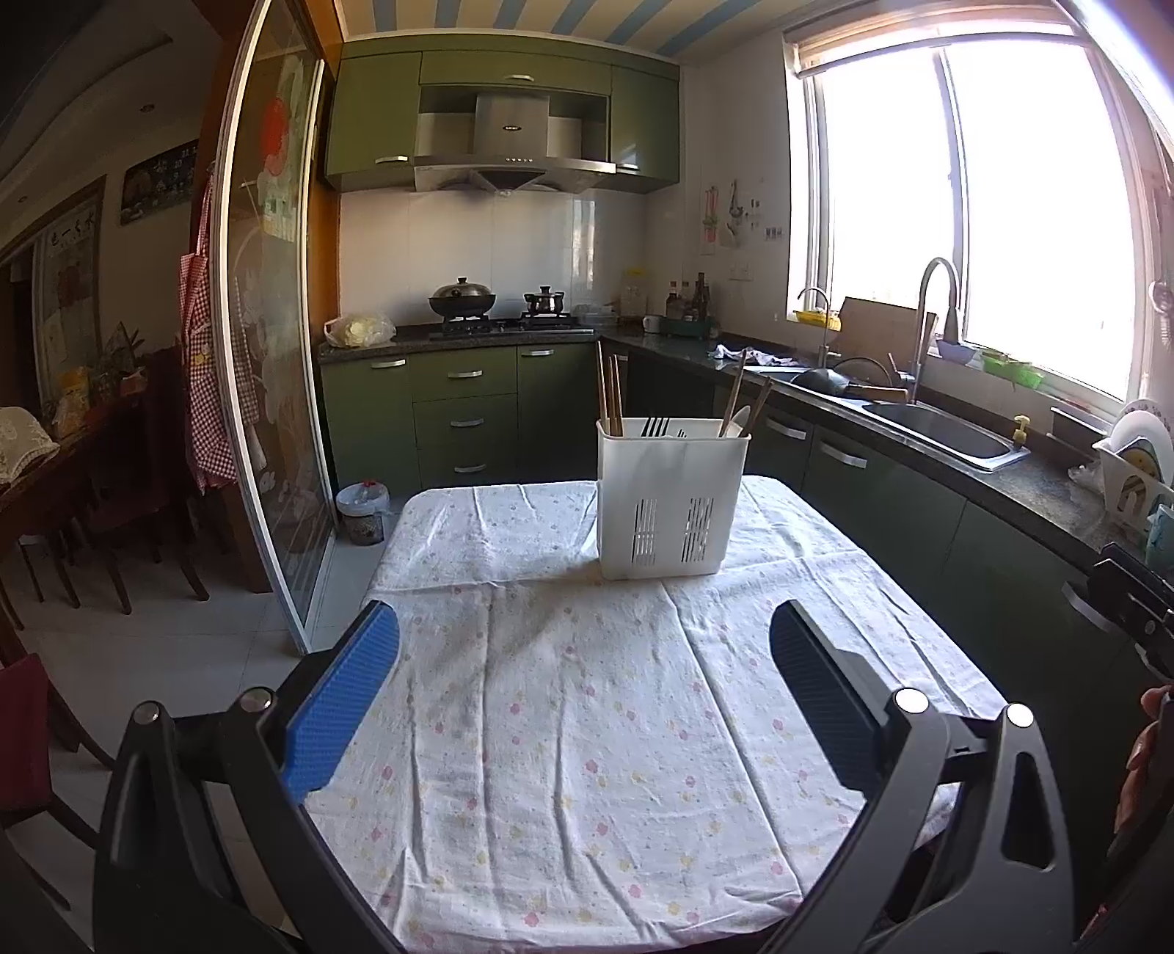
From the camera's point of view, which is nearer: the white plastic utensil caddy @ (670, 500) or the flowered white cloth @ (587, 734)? flowered white cloth
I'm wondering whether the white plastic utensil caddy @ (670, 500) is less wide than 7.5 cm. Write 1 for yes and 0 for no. 0
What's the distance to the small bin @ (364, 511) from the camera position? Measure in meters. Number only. 1.735
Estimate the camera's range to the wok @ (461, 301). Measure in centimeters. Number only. 191.6
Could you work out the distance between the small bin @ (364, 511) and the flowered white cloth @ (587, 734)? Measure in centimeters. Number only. 171.3
